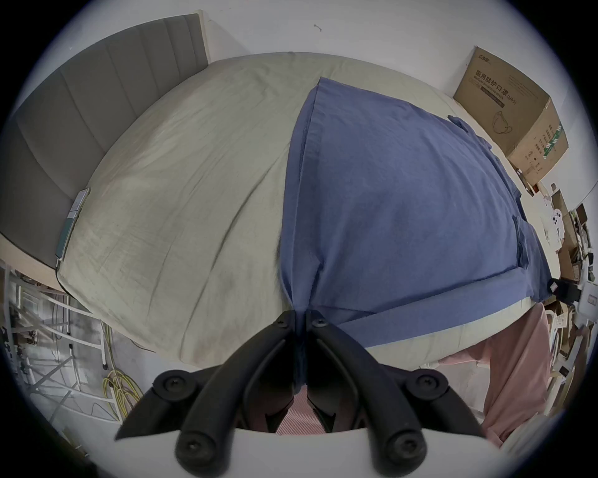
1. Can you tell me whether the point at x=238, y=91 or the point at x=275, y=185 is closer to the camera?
The point at x=275, y=185
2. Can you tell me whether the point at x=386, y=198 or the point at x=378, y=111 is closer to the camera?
The point at x=386, y=198
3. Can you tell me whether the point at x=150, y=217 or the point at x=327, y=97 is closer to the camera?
The point at x=150, y=217
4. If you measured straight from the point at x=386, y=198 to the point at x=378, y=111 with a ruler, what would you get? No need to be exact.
0.22 metres
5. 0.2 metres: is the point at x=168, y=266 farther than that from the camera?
No
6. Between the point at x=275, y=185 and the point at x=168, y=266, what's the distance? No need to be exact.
0.14 metres
